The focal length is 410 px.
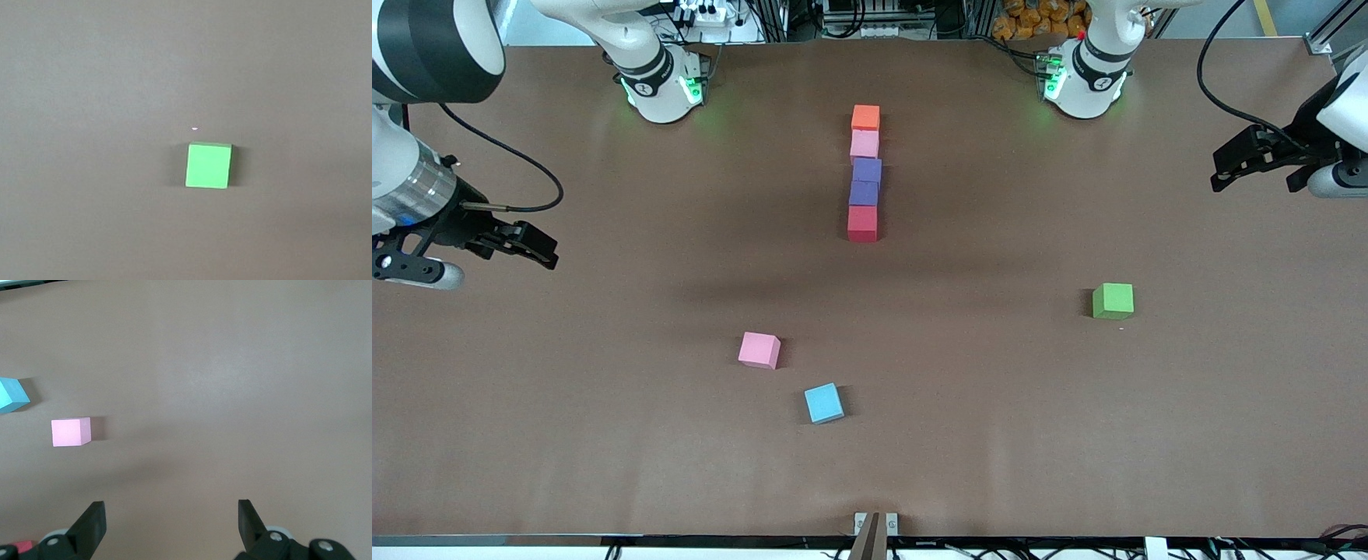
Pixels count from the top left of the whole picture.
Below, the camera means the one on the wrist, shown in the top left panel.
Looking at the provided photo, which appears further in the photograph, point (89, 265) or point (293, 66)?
point (89, 265)

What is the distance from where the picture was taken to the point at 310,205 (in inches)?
24.38

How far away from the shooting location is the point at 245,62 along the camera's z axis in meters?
0.617

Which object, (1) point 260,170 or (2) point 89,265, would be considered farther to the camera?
(2) point 89,265

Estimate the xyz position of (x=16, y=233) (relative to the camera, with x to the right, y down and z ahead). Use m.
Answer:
(-0.274, 0.153, 0.680)

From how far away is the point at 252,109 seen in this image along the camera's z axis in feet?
2.037

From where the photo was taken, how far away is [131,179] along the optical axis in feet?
2.137

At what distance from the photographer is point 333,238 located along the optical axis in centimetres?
61.8

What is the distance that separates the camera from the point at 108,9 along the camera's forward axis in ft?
2.090

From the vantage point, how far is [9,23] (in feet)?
2.154

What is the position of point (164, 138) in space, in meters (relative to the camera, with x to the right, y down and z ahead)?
(-0.033, -0.002, 0.640)

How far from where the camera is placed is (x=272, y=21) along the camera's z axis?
60.8 centimetres

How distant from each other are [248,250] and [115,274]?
22.2 cm

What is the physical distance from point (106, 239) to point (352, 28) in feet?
1.649

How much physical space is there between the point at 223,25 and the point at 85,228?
38.5 centimetres

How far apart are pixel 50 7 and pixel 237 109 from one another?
316 mm

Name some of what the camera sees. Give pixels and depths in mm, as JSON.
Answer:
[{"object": "green cube", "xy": [206, 164], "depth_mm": 578}]
